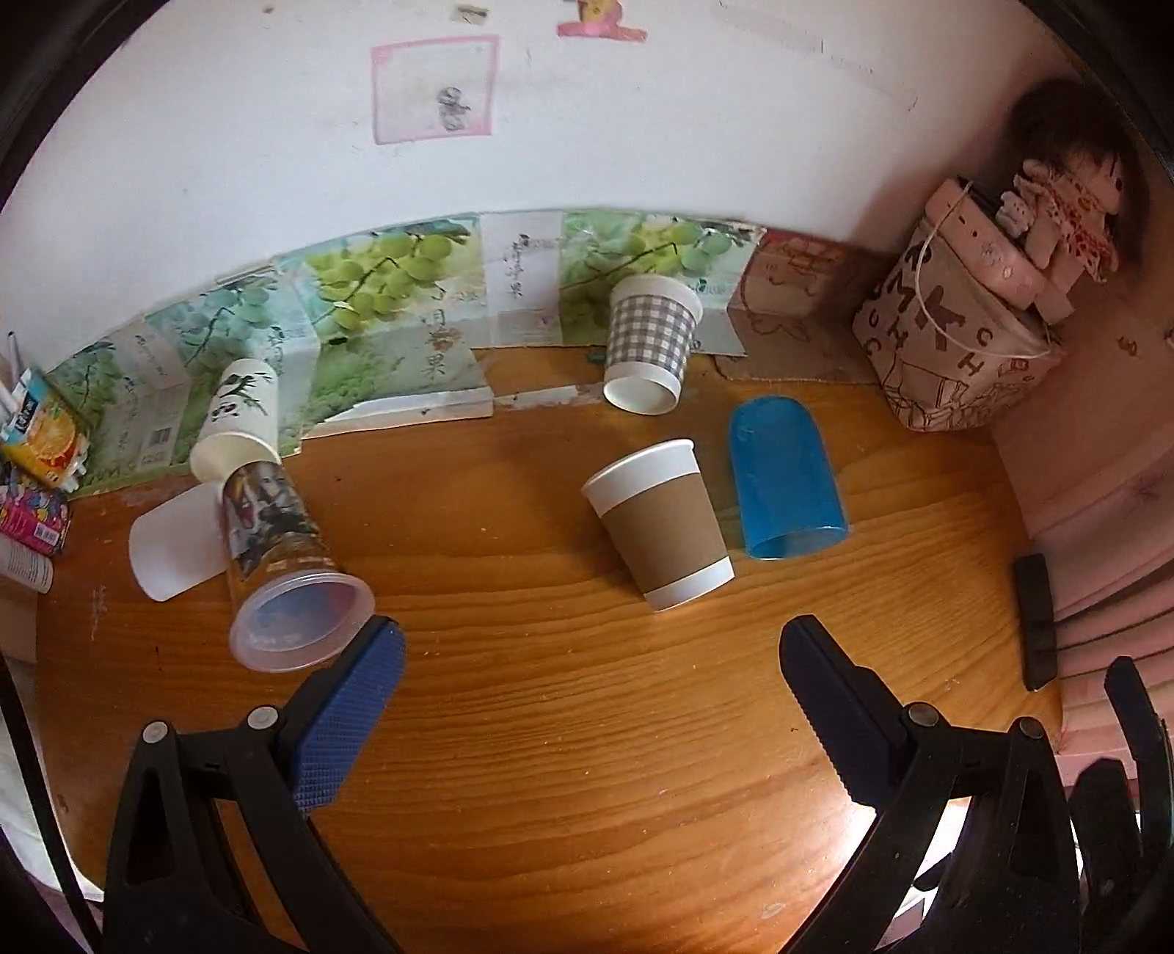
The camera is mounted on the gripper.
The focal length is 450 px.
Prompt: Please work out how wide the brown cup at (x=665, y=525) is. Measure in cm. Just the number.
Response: 5.9

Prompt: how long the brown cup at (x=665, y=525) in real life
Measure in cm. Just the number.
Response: 8.3

